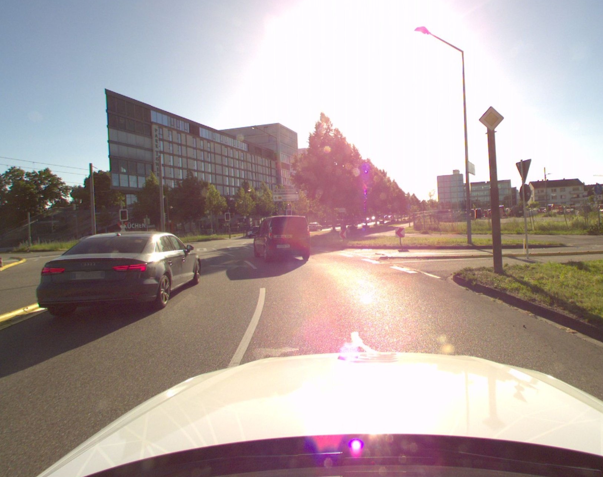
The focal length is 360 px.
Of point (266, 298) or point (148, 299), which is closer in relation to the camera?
point (148, 299)

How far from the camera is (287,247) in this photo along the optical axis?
1375 cm

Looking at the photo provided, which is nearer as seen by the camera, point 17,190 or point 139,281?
point 139,281

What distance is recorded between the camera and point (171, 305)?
24.3 feet

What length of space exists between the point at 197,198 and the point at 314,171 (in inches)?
1553

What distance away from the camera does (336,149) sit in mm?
40966

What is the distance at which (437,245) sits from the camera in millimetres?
16738

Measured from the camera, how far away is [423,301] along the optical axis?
21.0ft

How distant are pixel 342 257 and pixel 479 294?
8.69 metres

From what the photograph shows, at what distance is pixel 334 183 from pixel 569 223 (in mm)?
26940

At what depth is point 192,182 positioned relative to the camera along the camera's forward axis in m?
75.1

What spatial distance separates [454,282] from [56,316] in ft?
24.6

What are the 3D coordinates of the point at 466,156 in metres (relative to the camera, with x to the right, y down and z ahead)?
(8.15, -3.99, 16.39)

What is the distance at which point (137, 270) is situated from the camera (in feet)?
21.0

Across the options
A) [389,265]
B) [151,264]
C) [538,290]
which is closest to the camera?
[538,290]

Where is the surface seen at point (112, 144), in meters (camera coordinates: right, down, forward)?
(-36.09, -18.39, 76.97)

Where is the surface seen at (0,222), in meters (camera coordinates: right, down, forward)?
(-62.27, -3.71, 88.15)

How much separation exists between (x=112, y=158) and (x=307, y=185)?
171 feet

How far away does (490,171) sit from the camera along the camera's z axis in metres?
7.66

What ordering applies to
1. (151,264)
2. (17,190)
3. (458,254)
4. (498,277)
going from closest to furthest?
(151,264)
(498,277)
(458,254)
(17,190)

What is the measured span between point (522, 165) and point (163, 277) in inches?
418

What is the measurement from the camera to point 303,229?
13801 millimetres
